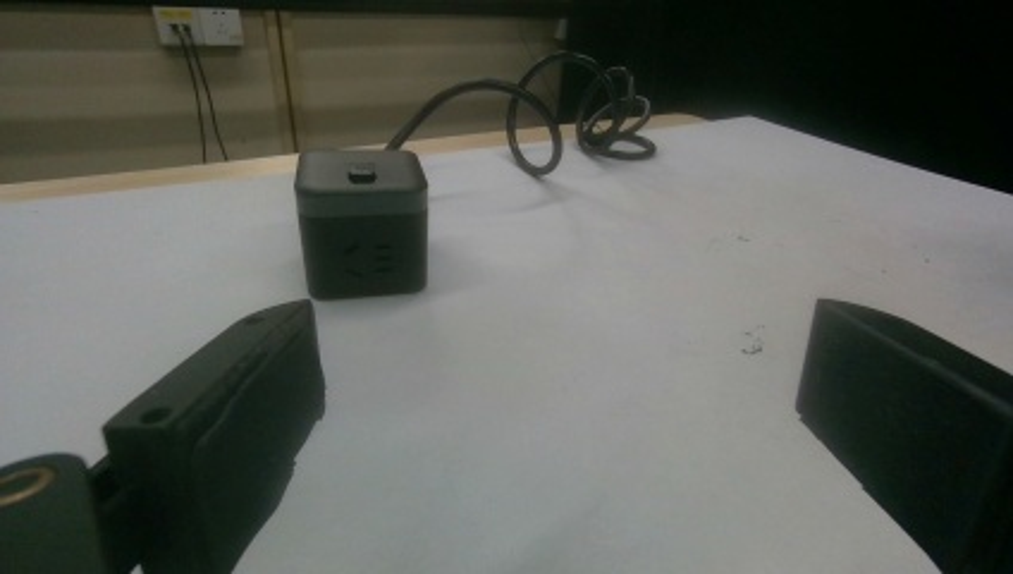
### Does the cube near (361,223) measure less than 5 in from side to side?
yes

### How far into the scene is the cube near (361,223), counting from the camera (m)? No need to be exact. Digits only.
0.24

